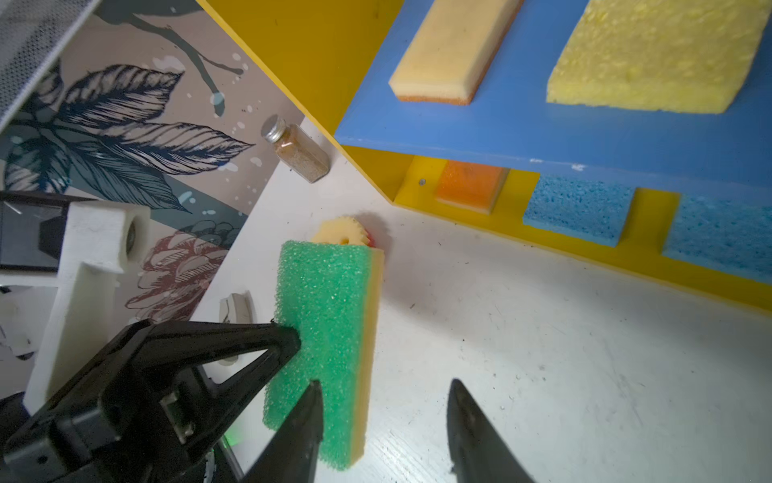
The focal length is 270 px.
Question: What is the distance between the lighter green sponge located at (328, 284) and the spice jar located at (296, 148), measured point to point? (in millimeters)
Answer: about 336 mm

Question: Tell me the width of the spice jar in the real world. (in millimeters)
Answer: about 57 mm

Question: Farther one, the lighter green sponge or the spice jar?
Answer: the spice jar

